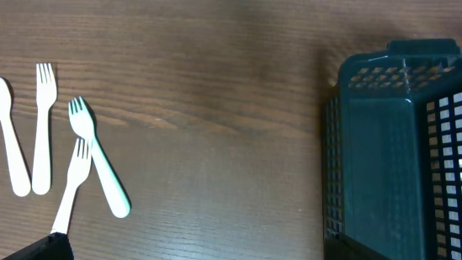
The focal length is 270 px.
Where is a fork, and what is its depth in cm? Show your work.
Position in the image: (81, 121)
Edges: (72, 100), (124, 216)
Span in pixels = √((124 - 72)² + (216 - 100)²) = 127 px
Real span ≈ 15.9 cm
Distance from the camera = focal length × real span / span in pixels = 270 × 15.9 / 127 = 33.8 cm
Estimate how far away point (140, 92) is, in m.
0.339
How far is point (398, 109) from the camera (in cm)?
30.5
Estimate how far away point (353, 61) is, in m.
0.230
